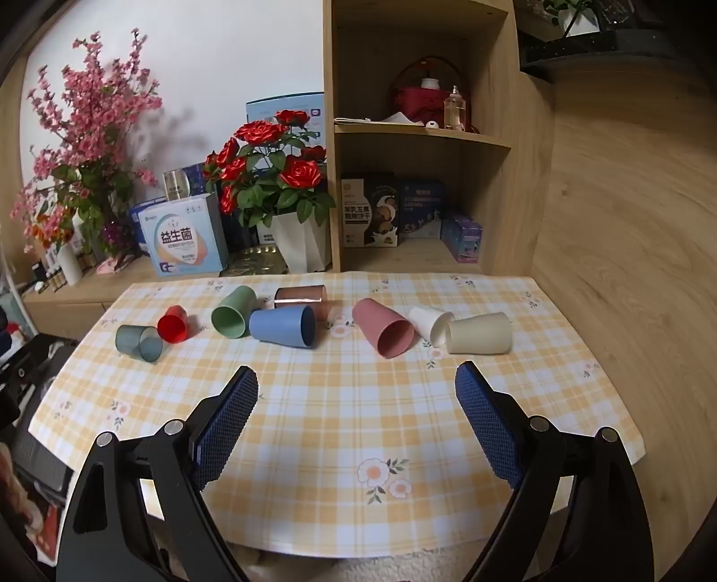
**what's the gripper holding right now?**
nothing, it's empty

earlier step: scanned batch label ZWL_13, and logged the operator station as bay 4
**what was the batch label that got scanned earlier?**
ZWL_13

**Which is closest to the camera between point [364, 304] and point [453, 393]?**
Point [453, 393].

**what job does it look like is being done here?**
it looks like cups lying on a table are about to be picked up or sorted.

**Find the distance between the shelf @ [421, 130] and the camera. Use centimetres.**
49.0 cm.

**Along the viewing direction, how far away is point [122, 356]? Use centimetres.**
42.8 cm.

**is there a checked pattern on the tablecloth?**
yes, the tablecloth is checked.

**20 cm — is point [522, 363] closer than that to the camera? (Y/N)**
N.

